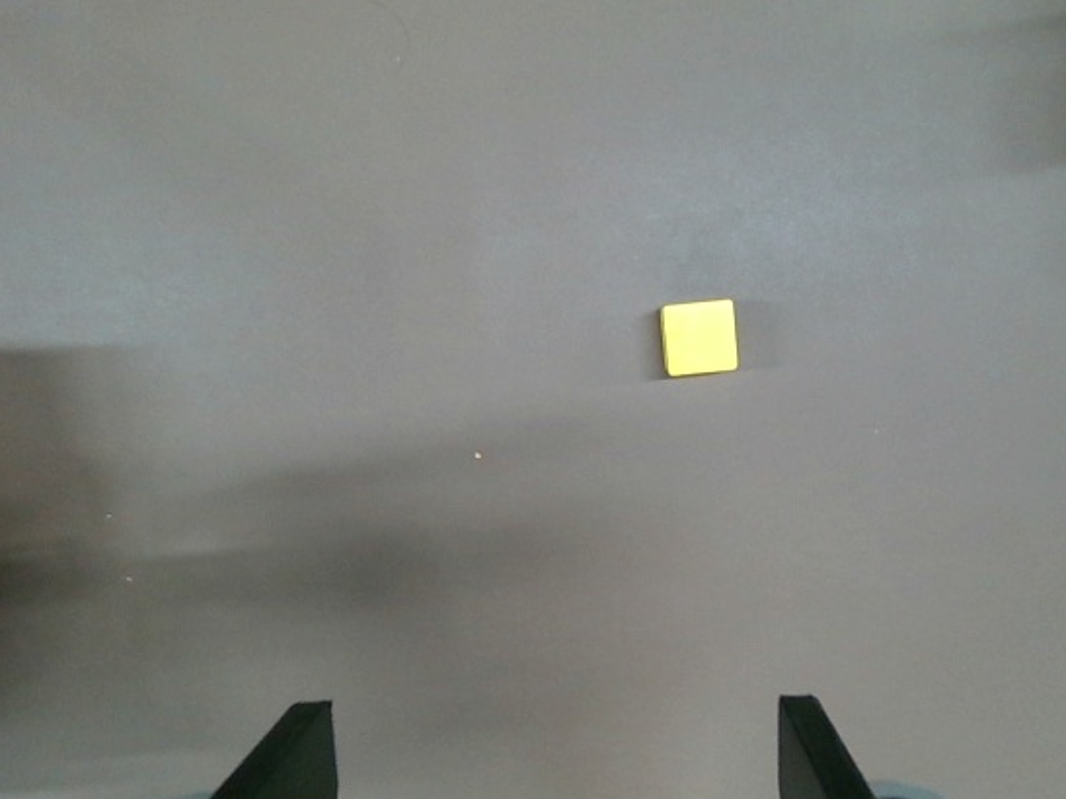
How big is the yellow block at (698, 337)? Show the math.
Real span ≈ 5.0 cm
Edge pixels: (662, 341), (734, 334)
Span in pixels = √((734 − 662)² + (341 − 334)²) = 72 px
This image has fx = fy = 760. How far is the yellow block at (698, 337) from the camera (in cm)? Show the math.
Distance from the camera = focal length × real span ÷ span in pixels = 760 × 5.0 ÷ 72 = 52.8 cm
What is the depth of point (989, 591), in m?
0.597
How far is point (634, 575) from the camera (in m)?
0.605
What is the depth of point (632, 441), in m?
0.588
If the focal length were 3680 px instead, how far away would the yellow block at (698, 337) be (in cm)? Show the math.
Distance from the camera = focal length × real span ÷ span in pixels = 3680 × 5.0 ÷ 72 = 255.6 cm
